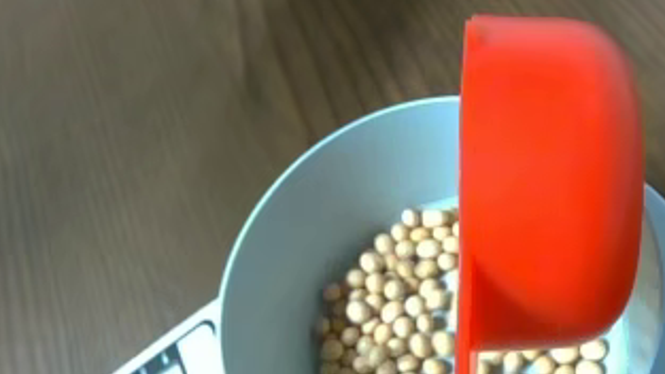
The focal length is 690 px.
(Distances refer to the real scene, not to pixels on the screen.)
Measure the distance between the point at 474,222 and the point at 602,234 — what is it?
0.065 feet

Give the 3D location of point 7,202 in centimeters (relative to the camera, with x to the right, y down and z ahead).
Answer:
(-16.2, 0.9, 38.3)

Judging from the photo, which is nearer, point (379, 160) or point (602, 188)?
point (602, 188)

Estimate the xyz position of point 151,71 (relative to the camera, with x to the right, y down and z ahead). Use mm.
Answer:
(-94, -62, 395)

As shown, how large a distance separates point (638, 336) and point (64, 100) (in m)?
0.34

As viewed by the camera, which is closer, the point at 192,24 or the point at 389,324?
the point at 389,324

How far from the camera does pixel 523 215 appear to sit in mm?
102

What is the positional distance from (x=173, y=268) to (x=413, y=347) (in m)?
0.15

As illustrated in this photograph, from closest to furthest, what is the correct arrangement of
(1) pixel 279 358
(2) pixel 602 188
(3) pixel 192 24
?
(2) pixel 602 188 → (1) pixel 279 358 → (3) pixel 192 24

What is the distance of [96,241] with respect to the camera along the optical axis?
1.138 feet

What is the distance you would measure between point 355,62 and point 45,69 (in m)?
0.19

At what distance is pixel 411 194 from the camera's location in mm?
229

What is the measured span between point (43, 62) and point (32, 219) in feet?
0.36

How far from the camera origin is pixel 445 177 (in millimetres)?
226

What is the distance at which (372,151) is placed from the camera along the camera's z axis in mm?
218

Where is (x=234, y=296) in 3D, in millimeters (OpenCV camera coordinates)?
(-27, 31, 201)

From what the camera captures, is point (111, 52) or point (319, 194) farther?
point (111, 52)

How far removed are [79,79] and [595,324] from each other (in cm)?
36.6

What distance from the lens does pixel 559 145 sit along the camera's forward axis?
0.337ft

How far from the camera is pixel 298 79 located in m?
0.35

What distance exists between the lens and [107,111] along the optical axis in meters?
0.39

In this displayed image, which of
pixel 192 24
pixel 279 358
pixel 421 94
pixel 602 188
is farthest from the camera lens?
pixel 192 24

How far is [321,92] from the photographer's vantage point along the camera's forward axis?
343 millimetres
